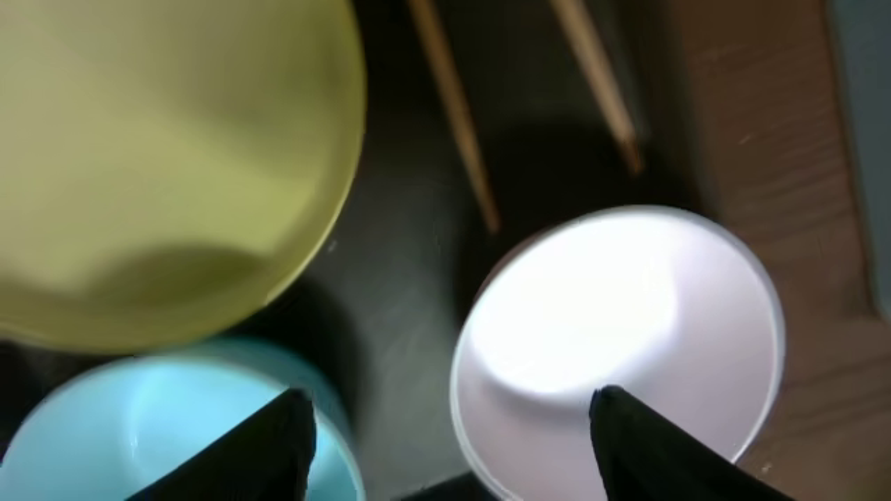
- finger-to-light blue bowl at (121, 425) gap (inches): 6.3
